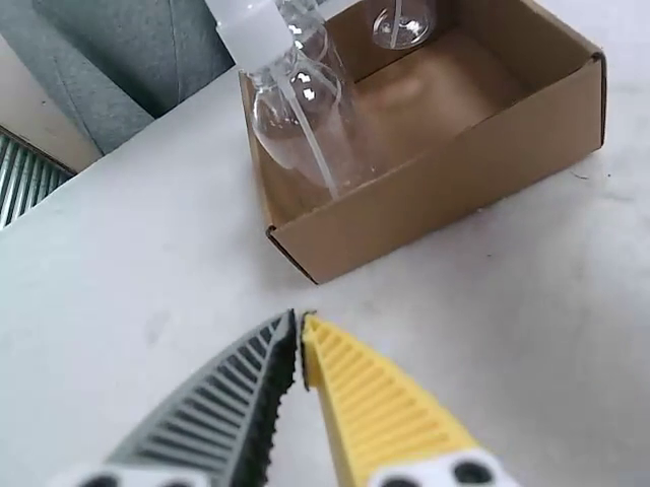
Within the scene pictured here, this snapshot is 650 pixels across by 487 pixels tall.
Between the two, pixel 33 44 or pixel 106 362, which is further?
pixel 33 44

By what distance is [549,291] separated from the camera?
7.53 inches

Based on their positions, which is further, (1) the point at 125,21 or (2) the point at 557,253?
(1) the point at 125,21

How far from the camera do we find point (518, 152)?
206 mm

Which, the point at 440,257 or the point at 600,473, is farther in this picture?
the point at 440,257

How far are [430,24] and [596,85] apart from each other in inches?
5.77

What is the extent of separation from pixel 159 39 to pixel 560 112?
378 millimetres

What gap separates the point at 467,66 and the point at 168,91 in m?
0.32

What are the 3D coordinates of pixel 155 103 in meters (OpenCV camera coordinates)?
(-0.182, -0.152, 0.497)

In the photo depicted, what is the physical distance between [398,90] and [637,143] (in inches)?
5.87

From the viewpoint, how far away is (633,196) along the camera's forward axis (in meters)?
0.20

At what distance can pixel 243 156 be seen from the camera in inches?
14.38

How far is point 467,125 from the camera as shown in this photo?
0.27 meters

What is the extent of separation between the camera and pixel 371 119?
0.31 meters

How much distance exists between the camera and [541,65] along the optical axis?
0.23 metres

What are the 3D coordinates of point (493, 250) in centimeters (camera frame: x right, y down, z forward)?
(7.9, 0.3, 21.4)

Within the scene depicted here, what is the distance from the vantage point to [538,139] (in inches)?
8.01

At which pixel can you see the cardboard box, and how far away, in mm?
[457, 172], 207 mm
